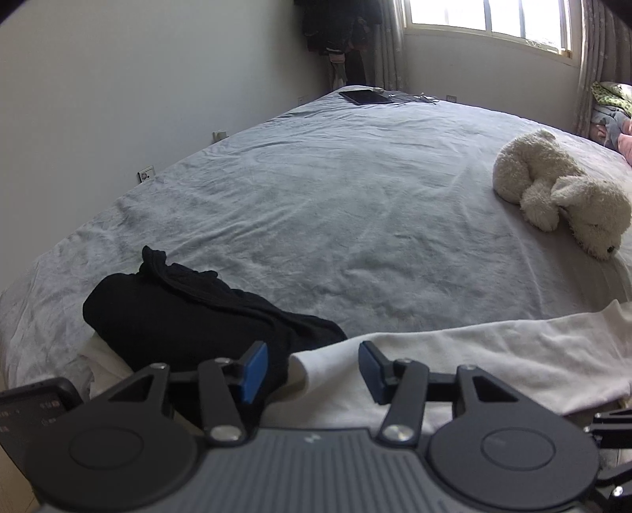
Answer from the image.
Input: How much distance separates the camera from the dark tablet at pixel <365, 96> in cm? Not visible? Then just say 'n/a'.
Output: The camera sees the dark tablet at pixel <365, 96> at a depth of 116.7 cm.
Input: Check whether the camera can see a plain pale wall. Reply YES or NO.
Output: YES.
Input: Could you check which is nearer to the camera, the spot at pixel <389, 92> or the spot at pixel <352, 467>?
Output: Of the two, the spot at pixel <389, 92> and the spot at pixel <352, 467>, the one nearest the camera is the spot at pixel <352, 467>.
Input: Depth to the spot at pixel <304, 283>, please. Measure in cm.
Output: Along the camera's viewing axis, the spot at pixel <304, 283> is 32.2 cm out.
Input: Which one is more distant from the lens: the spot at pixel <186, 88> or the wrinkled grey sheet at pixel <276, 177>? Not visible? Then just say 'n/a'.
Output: Out of the spot at pixel <186, 88> and the wrinkled grey sheet at pixel <276, 177>, the one further from the camera is the spot at pixel <186, 88>.
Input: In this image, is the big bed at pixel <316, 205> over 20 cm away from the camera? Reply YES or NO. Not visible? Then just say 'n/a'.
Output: YES.
